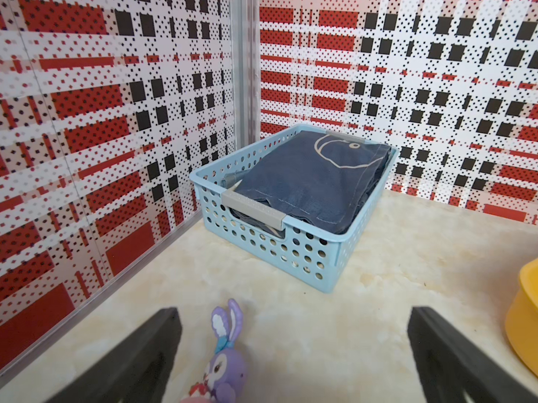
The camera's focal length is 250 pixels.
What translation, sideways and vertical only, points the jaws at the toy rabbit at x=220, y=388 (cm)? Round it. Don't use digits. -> Left: five centimetres; down: ten centimetres
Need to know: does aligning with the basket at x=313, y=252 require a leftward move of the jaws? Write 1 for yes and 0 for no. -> 0
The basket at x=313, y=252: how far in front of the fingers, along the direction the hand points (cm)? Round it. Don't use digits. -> Thirteen centimetres
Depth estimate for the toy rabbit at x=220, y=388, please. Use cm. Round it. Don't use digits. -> Sixteen centimetres
